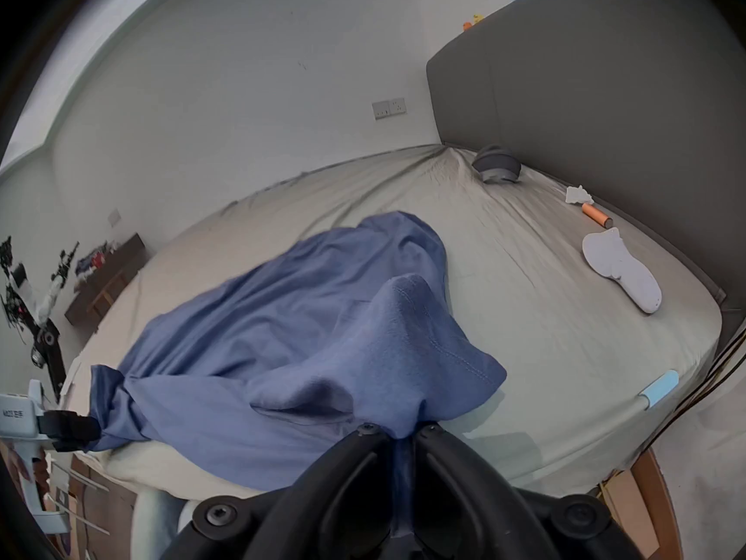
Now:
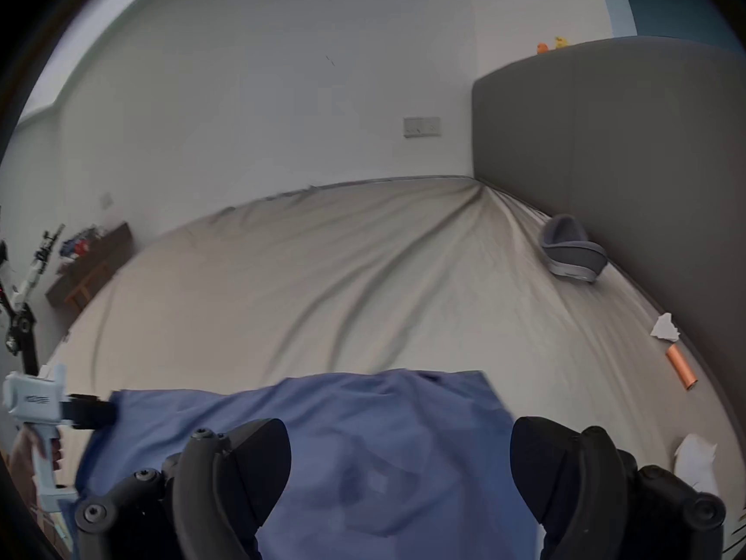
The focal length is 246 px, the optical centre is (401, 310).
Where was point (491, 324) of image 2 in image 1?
[428, 206]
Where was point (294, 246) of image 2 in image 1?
[296, 205]
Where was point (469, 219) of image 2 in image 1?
[427, 166]
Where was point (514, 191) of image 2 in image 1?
[469, 144]
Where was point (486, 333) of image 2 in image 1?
[424, 210]
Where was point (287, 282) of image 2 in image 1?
[294, 220]
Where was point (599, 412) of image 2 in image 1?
[503, 231]
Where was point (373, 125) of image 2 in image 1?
[348, 113]
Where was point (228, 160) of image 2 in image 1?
[227, 162]
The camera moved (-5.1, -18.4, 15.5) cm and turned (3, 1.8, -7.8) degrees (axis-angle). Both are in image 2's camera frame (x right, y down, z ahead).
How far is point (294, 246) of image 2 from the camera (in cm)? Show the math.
Match in image 1: (296, 205)
Lens distortion: too large to triangulate
Depth ≈ 53.3 cm
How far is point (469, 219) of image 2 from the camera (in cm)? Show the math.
Match in image 1: (427, 166)
Lens distortion: too large to triangulate
Depth ≈ 57.6 cm
